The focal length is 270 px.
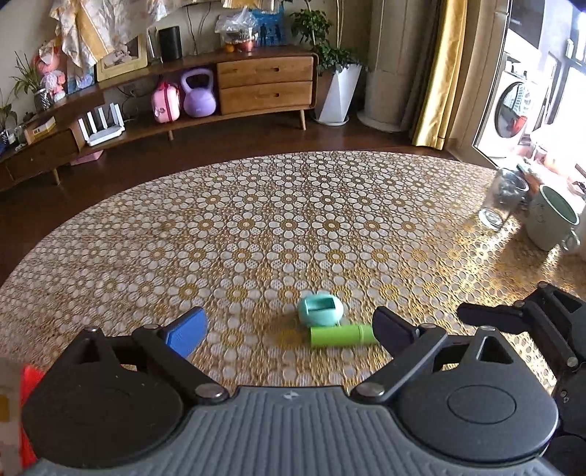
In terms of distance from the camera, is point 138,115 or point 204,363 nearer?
point 204,363

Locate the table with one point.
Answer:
(256,220)

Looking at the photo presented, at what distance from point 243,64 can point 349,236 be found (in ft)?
4.009

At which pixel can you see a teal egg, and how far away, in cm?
(321, 310), 21.6 cm

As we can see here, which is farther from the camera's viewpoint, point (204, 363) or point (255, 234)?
point (255, 234)

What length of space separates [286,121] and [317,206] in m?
1.424

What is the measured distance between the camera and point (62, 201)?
112.0cm

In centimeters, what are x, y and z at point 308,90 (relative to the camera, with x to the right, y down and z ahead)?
(9.9, -82.2, 131.5)

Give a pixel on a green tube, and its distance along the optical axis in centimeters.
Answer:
[342,335], 20.6 centimeters

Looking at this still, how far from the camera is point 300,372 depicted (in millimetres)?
201

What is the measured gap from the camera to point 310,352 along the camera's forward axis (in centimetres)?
21.3

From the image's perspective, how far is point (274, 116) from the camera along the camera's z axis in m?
1.602

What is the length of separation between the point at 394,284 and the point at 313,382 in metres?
0.126

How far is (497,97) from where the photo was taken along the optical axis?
1.151 metres

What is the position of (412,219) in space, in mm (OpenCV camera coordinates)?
(154, -30, 321)

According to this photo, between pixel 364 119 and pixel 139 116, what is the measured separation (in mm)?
1405

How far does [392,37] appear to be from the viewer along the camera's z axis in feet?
3.671

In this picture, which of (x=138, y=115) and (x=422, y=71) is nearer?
(x=422, y=71)

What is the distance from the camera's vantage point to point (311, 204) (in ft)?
1.093

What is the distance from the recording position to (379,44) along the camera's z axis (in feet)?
3.908
